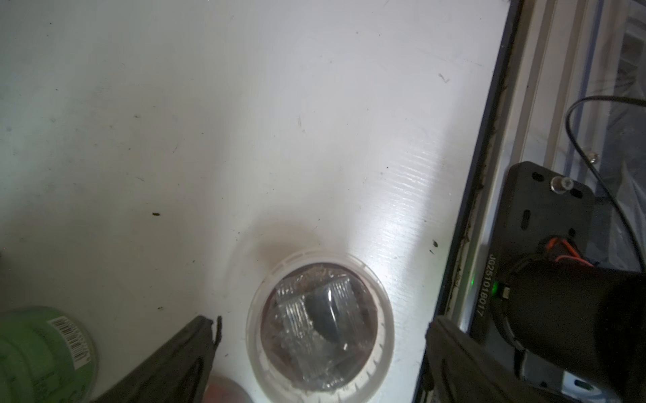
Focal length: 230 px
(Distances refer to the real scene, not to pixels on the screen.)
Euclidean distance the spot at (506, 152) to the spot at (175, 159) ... 26 centimetres
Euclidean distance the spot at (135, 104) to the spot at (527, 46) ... 33 centimetres
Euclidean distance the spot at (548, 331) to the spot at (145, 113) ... 30 centimetres
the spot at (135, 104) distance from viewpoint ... 16 centimetres
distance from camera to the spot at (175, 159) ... 16 centimetres
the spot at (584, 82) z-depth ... 20 centimetres
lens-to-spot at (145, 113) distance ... 16 centimetres
